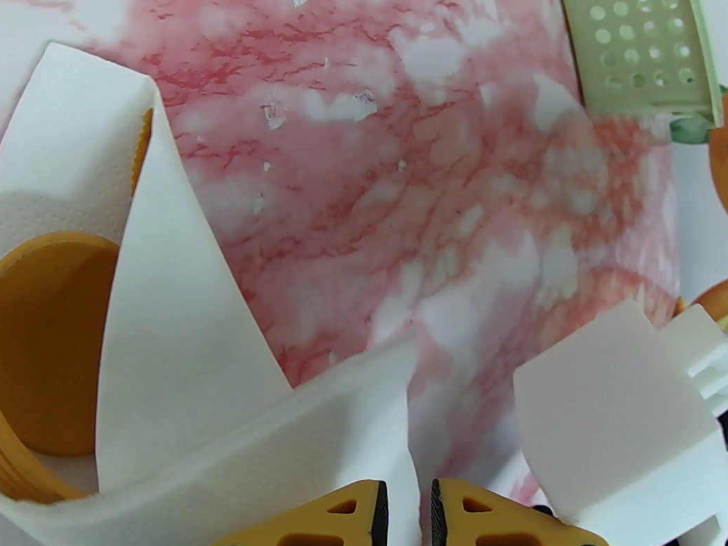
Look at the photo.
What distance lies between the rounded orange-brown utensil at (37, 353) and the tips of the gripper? about 0.074 metres
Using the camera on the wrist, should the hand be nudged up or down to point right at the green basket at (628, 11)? up
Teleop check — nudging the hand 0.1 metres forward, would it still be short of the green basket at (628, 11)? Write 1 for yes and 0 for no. 1
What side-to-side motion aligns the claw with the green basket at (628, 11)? right: 0.139 metres
